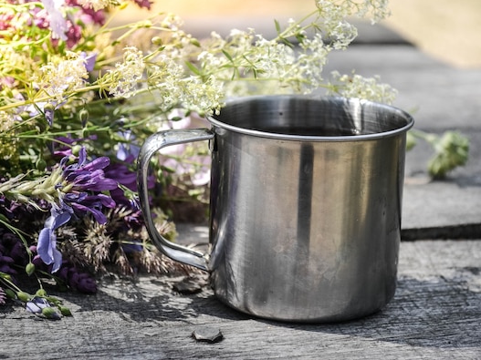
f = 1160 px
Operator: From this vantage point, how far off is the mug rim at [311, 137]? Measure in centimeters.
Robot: 42.7 cm from the camera.
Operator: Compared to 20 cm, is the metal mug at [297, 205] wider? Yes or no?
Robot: no
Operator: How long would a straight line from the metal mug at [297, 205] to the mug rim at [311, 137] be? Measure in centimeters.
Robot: Estimated: 2.7 cm.
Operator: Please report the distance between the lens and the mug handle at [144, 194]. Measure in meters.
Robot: Maybe 0.453 m.
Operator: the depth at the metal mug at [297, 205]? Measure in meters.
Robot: That's 0.435 m.
